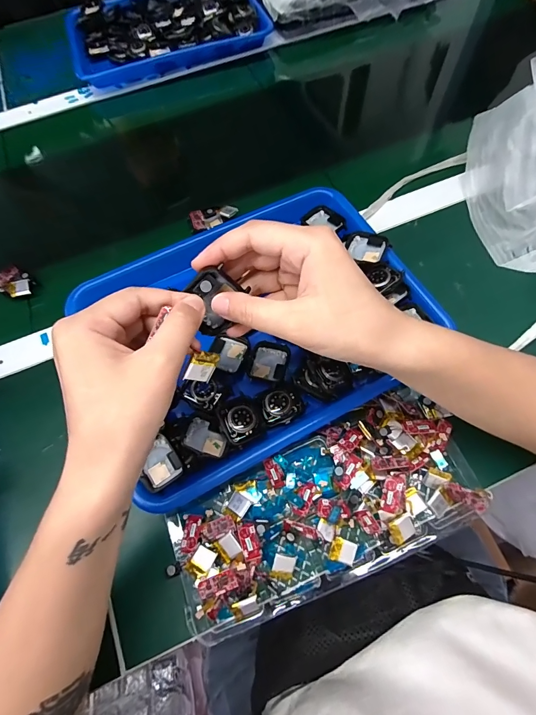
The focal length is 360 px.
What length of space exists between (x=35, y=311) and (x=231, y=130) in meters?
1.877

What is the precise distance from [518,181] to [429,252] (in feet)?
0.382

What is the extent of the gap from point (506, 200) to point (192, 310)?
1.298 ft

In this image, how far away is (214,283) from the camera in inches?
8.68

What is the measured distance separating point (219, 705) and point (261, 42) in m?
0.955

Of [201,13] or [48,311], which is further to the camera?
[201,13]

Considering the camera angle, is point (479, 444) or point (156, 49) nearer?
point (479, 444)

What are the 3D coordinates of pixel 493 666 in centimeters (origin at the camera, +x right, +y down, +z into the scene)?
(14.5, 19.9, 22.9)

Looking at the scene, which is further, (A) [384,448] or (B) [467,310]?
(B) [467,310]

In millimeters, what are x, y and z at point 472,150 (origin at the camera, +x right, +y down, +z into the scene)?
(251, -254, 436)

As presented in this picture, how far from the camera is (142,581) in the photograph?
299mm

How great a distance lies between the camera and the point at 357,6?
23.53 inches

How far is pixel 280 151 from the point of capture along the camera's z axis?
6.478ft

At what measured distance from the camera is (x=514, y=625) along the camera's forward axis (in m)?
0.249

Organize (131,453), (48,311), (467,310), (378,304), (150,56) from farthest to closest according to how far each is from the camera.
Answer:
1. (150,56)
2. (48,311)
3. (467,310)
4. (378,304)
5. (131,453)

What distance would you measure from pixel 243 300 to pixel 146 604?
0.872ft

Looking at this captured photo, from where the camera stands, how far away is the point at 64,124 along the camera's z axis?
95.6cm

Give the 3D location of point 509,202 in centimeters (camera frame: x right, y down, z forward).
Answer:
(27.0, -17.4, 39.8)

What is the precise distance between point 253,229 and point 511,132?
0.379m

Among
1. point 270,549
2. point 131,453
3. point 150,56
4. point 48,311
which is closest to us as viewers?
point 131,453

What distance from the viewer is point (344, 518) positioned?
302mm

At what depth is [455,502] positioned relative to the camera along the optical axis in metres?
0.307

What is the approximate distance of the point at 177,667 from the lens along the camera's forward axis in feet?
2.260
